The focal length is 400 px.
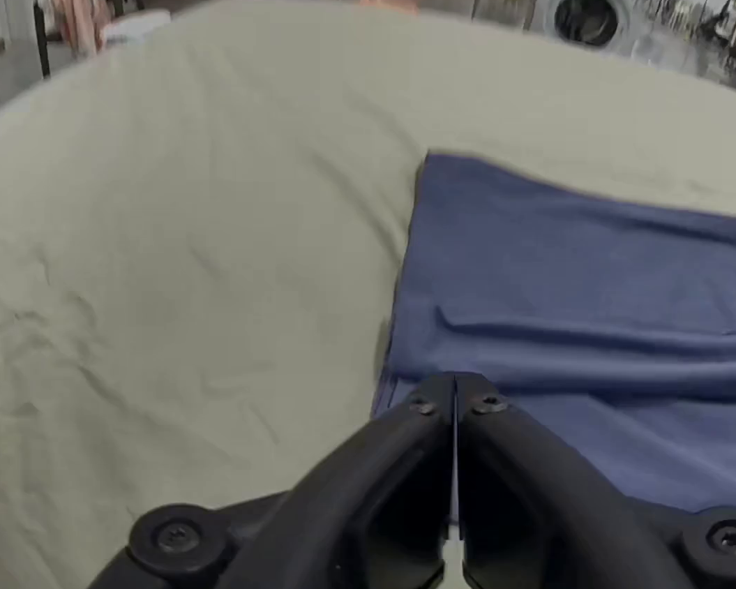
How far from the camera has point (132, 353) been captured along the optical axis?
0.213 metres

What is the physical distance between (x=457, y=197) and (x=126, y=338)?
24.9cm

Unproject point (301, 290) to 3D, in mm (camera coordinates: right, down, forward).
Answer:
(-41, -1, 244)

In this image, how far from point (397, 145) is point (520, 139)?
133mm

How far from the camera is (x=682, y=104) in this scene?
48.9 centimetres

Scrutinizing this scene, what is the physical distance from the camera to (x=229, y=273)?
25.0 centimetres

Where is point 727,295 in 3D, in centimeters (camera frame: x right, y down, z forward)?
(28.2, 1.9, 22.8)

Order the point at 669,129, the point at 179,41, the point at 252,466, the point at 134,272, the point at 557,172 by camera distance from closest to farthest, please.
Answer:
the point at 252,466, the point at 134,272, the point at 557,172, the point at 669,129, the point at 179,41

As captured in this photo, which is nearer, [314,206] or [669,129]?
[314,206]

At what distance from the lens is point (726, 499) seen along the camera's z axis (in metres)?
0.118

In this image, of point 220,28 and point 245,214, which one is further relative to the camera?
point 220,28

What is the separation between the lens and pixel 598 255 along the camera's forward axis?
0.256m

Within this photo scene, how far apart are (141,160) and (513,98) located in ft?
1.411

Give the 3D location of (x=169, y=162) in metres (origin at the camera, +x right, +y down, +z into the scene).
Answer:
(-0.183, -0.105, 0.318)

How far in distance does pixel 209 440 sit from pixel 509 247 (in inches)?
8.63

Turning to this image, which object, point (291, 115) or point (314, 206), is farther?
point (291, 115)

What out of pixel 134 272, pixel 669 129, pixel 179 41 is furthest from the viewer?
pixel 179 41

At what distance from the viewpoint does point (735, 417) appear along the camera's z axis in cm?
16.9

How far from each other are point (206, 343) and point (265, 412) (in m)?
0.054

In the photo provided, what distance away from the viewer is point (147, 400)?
7.77 inches

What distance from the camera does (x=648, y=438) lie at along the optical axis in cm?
17.0

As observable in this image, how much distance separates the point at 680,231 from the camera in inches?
10.60

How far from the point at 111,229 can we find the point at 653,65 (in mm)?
1046
